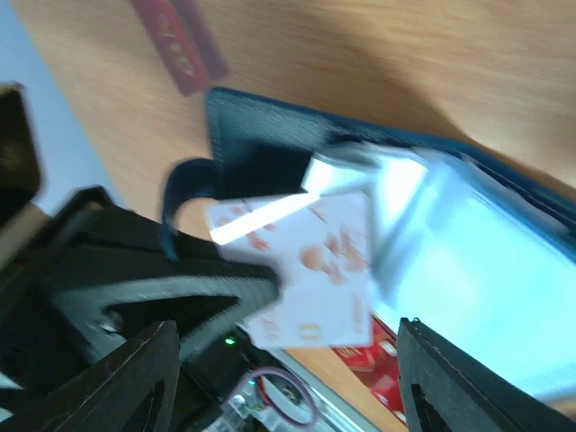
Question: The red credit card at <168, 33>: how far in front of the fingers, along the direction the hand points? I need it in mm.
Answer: Estimated 127 mm.

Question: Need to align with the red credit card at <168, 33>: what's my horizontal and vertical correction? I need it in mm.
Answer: I'd say 60 mm left and 76 mm up.

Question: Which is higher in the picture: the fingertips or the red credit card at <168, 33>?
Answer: In the picture, the red credit card at <168, 33> appears higher than the fingertips.

